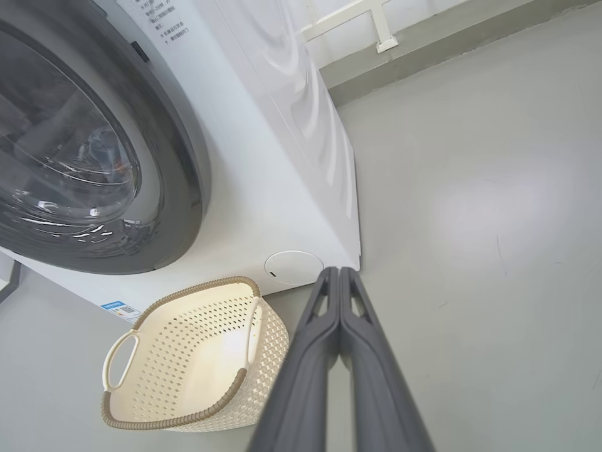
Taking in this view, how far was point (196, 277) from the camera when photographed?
569 millimetres

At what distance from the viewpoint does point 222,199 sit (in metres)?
0.428

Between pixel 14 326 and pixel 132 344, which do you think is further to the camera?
pixel 14 326

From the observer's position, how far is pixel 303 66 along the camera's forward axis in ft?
1.798

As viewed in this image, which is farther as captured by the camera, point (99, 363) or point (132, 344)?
point (99, 363)

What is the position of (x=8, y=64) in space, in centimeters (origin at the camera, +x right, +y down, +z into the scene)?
(-29.8, -16.4, 31.9)

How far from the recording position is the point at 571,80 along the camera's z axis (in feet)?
1.972

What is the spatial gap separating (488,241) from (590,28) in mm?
737

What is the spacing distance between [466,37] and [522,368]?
933 millimetres

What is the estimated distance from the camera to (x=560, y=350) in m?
0.314

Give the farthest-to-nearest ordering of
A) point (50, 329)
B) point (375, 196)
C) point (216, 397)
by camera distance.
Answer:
point (50, 329), point (375, 196), point (216, 397)

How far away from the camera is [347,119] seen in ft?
3.199

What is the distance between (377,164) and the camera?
2.425 ft

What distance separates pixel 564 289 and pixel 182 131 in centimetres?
48.9

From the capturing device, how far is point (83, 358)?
2.657 feet

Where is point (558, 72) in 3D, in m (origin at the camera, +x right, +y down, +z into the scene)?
(0.600, -0.359, 0.641)

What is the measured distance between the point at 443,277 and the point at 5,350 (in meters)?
1.382

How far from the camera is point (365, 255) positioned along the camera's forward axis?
0.563 metres

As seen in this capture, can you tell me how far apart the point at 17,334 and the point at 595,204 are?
160.0 cm

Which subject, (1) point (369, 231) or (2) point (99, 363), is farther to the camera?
(2) point (99, 363)

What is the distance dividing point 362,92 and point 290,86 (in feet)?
2.054

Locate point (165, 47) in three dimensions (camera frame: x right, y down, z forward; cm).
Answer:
(-12.9, -17.0, 29.8)

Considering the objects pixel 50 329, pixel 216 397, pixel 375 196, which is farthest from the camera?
pixel 50 329
